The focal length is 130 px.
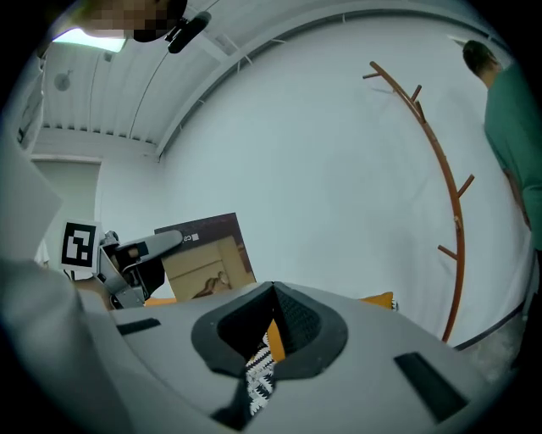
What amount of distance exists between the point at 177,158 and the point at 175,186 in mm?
390

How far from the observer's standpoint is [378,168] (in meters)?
0.424

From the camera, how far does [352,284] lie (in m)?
0.481

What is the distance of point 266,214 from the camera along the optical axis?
0.706 m

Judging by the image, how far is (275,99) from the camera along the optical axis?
0.663 metres

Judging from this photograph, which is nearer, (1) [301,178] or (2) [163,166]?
(1) [301,178]

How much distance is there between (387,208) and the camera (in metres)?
0.411

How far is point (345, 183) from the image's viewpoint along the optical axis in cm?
50.0

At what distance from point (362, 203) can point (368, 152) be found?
0.745ft

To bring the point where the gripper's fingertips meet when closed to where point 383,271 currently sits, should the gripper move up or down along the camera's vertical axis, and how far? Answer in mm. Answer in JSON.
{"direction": "down", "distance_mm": 181}

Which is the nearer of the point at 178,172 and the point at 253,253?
the point at 253,253

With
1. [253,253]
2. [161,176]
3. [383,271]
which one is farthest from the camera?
[161,176]

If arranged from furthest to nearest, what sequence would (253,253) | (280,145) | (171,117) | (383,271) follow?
1. (171,117)
2. (253,253)
3. (280,145)
4. (383,271)

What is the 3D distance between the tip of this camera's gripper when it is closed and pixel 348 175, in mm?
563

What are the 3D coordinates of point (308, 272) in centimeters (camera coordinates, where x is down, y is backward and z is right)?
(27.7, -58.9, 18.3)

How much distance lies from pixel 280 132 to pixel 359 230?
651 millimetres

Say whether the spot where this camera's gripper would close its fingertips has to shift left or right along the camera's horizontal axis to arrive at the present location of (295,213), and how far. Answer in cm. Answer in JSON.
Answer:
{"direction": "right", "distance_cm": 12.2}

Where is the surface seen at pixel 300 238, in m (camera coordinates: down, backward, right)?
(0.108, -0.611, 0.139)

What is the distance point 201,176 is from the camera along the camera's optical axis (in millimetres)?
1047

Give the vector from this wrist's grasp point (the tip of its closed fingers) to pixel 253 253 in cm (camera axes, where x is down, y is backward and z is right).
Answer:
(17.0, -65.4, -10.3)

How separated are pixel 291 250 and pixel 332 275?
0.760 ft

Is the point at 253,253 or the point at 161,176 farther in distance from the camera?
the point at 161,176

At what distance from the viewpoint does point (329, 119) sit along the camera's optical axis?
513mm

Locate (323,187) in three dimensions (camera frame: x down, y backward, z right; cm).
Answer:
(-13.1, -54.8, 23.7)

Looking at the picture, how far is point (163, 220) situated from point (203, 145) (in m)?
1.297

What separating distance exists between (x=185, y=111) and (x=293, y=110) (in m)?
1.480

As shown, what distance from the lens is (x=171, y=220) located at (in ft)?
4.631
